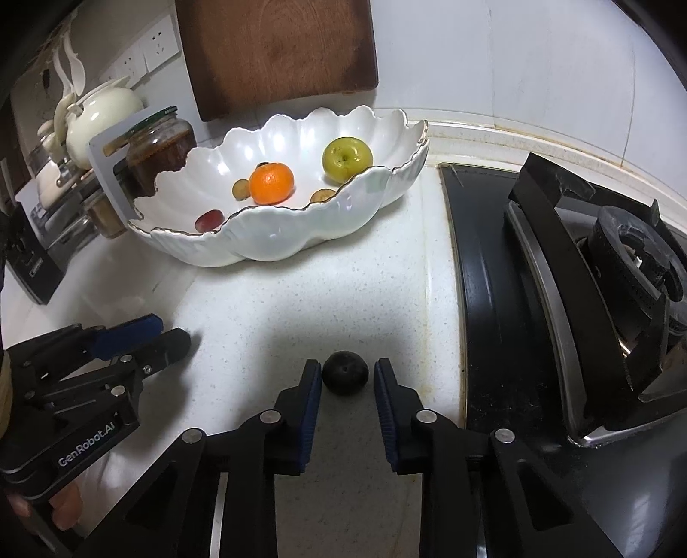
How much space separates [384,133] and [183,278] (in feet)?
0.828

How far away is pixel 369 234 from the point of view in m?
0.203

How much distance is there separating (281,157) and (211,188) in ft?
0.323

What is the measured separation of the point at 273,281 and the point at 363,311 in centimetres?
7.0

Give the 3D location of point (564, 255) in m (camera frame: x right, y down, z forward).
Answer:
(0.120, -0.022, 0.109)

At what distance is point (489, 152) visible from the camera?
28.1cm

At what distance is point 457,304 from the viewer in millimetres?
150

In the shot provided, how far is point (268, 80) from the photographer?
245 mm

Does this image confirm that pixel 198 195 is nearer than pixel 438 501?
No

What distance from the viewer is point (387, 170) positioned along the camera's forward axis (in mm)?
129

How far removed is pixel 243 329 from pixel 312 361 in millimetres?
66

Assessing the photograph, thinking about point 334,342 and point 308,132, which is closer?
point 334,342

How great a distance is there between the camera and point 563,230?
0.111m

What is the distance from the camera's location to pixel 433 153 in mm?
302

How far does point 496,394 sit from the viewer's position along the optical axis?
0.354ft

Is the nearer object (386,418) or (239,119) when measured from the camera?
(386,418)

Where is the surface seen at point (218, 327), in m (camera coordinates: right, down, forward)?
(-0.086, 0.022, 0.163)
